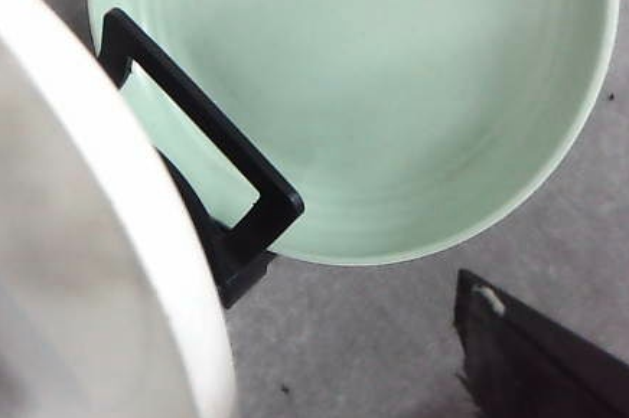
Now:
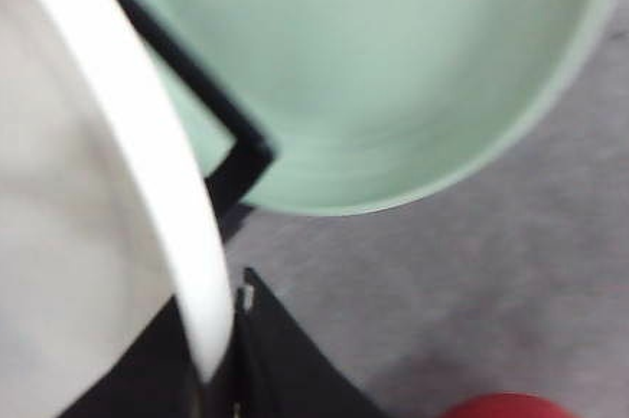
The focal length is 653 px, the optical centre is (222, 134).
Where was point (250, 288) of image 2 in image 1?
on the gripper
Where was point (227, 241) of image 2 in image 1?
[250, 289]
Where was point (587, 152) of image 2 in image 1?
[589, 206]
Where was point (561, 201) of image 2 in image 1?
[566, 253]
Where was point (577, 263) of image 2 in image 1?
[583, 312]
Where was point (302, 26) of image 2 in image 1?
[324, 88]
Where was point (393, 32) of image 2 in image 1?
[410, 95]
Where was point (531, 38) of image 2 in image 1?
[539, 104]
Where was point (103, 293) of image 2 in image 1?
[165, 334]
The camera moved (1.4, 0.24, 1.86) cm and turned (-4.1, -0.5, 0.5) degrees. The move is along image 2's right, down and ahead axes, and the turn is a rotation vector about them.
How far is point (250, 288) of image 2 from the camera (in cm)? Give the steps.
In image 1: it moves with the camera, so can't triangulate
Depth ~ 11.8 cm
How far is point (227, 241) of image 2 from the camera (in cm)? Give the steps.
In image 1: (250, 289)
Lens distortion: small
With the camera's turn undone = (250, 289) rotated by (4.1, 0.5, -0.5) degrees = (256, 240)
Shift in x = 256 - 227 = 29 px
Pixels from centre = 256 - 222 = 34 px
Depth = (focal length * move right - pixels from centre * move ahead) / shift = (653 * 1.4 - 34 * 1.86) / 29 = (914.2 - 63.24) / 29 = 850.96 / 29 = 29.3 cm
